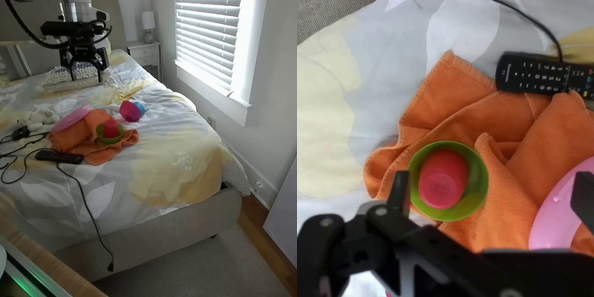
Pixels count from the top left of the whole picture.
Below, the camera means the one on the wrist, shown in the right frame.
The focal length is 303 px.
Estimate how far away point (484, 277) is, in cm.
7.4
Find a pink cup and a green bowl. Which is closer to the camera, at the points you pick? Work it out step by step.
Pink cup: at (442, 179), depth ~ 39.4 cm
Green bowl: at (476, 198), depth ~ 44.3 cm
Compare the depths: 39.4 < 44.3
Closer to the camera: pink cup
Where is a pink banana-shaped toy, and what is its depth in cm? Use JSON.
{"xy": [558, 202], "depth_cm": 37.5}
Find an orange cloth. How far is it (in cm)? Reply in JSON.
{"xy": [522, 135], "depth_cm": 46.5}
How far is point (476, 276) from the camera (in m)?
0.074
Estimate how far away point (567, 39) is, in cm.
44.1
